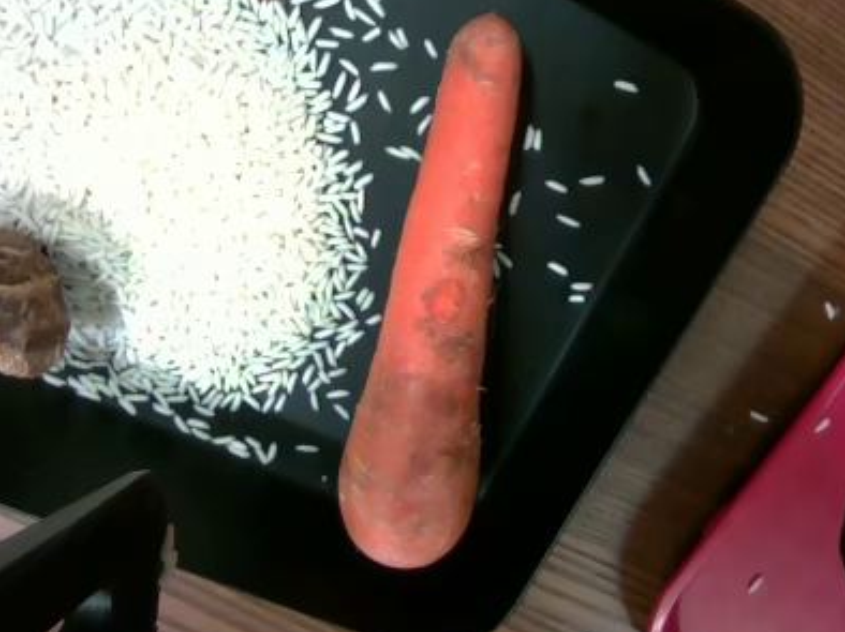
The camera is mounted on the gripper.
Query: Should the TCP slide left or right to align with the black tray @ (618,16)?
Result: right
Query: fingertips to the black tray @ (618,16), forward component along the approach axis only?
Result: 12.4 centimeters
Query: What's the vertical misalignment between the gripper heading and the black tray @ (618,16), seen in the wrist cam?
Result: up 5.0 centimeters
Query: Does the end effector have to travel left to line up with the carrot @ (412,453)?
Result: yes
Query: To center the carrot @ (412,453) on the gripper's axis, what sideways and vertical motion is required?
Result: left 2.6 centimeters, down 5.5 centimeters
